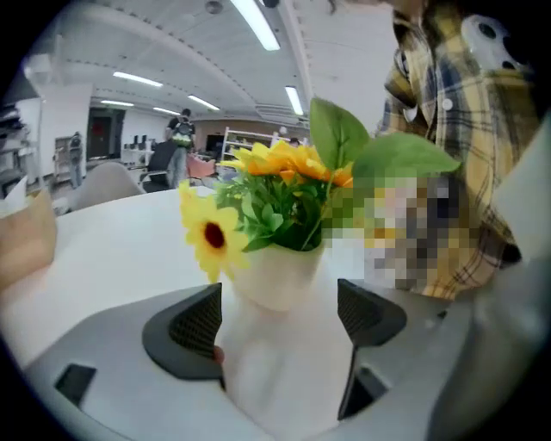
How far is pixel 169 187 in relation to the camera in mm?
1237
